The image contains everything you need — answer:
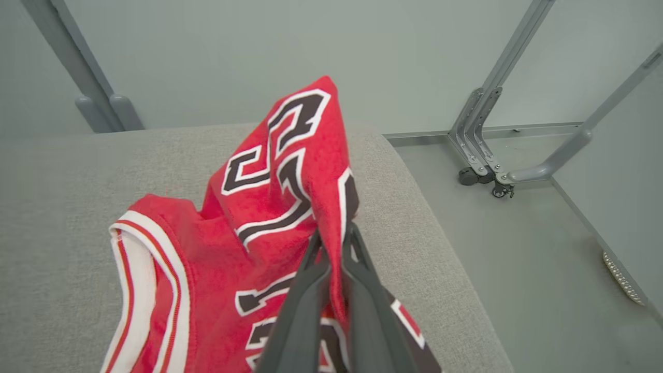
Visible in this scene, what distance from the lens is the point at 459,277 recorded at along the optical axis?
23.2cm

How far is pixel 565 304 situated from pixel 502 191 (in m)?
0.336

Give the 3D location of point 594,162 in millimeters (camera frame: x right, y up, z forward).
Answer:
(630, 107, 585)

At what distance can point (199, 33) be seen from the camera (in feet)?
1.565

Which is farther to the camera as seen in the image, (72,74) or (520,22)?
(520,22)

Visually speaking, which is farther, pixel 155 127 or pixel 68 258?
pixel 155 127

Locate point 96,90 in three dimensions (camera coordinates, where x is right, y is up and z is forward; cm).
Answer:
(-49.6, 24.6, 51.5)

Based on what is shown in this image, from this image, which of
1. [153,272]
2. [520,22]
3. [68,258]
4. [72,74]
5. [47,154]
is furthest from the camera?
[520,22]

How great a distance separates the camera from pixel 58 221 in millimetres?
213

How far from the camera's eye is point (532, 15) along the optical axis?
1.876 ft

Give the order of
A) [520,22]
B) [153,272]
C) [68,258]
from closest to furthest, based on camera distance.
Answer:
[153,272] < [68,258] < [520,22]

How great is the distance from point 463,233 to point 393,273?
522mm

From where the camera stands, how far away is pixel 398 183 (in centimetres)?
30.8

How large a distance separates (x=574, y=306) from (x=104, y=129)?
115.1 cm

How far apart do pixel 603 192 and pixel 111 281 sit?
0.886 meters

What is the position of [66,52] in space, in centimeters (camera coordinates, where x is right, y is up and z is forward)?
(-49.9, 29.1, 44.7)

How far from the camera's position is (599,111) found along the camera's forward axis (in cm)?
56.0

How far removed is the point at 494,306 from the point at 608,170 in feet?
1.362

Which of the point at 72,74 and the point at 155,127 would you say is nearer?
the point at 72,74

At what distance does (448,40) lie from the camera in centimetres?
58.7

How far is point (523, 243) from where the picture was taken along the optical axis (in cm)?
66.0

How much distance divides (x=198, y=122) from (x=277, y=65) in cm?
24.2

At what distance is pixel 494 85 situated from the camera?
2.327ft
